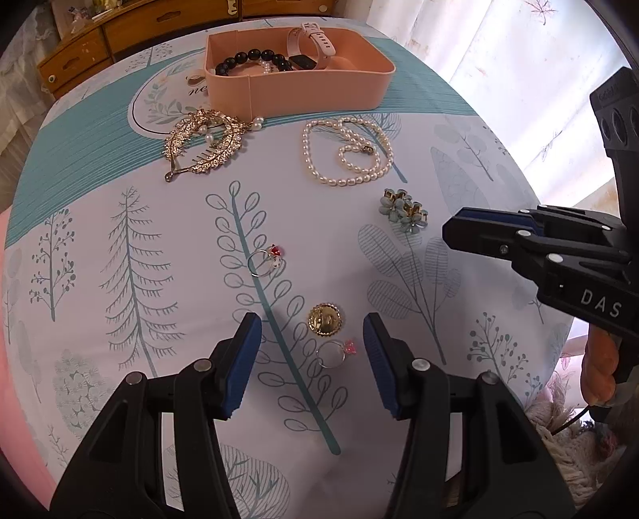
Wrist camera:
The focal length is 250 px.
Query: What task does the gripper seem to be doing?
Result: Picking up or sorting jewelry
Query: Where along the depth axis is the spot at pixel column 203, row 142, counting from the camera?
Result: Approximately 175 mm
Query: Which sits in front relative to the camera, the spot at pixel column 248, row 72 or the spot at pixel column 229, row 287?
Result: The spot at pixel column 229, row 287
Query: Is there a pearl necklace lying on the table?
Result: Yes
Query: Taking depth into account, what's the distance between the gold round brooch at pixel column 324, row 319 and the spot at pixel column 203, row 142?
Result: Approximately 166 mm
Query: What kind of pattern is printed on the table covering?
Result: Leaves and plants
